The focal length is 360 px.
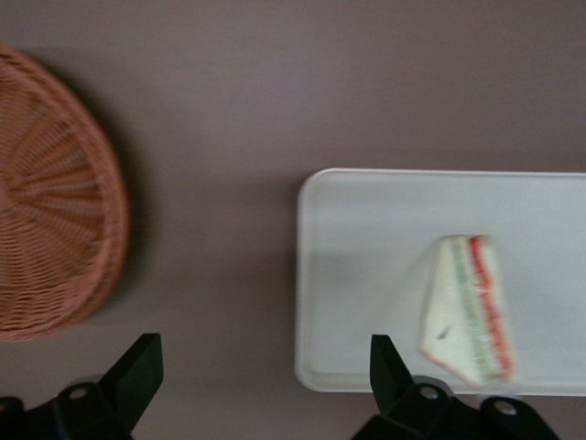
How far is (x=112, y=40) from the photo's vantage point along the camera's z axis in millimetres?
335

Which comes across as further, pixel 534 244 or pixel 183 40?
pixel 534 244

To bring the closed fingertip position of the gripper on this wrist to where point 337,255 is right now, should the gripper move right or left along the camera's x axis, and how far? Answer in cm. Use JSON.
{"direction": "right", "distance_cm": 5.8}

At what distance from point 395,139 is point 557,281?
245mm

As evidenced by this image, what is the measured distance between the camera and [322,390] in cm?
42.8

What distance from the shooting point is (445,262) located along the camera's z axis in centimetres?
37.4

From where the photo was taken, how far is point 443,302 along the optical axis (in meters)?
0.36

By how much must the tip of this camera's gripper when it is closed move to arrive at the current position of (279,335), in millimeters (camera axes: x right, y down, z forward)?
(-6, 79, 255)

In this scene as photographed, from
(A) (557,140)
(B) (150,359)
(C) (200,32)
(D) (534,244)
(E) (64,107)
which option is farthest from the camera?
(D) (534,244)

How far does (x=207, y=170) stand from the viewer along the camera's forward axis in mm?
367

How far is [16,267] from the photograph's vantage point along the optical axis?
0.38 meters

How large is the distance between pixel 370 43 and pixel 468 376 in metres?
0.32

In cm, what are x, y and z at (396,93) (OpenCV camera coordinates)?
(9.8, -12.8, 34.5)

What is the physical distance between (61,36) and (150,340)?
34.0cm

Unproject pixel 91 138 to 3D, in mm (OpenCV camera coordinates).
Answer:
(-177, -74, 305)

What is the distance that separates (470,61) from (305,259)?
0.25m

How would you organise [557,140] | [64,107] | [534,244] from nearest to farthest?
[64,107] → [557,140] → [534,244]

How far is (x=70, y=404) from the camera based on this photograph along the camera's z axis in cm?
9.9

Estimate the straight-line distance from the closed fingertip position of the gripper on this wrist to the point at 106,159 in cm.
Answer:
23.6

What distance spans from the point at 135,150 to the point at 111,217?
0.261ft

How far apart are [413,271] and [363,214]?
0.09m

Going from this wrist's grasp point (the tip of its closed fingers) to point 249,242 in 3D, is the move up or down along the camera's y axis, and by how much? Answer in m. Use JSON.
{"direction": "up", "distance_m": 0.033}

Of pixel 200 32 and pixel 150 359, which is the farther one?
pixel 200 32

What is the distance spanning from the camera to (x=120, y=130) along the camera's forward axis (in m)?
0.36

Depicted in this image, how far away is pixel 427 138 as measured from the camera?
0.36 m

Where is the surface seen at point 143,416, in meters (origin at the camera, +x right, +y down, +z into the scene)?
(-0.195, 0.246, 0.453)
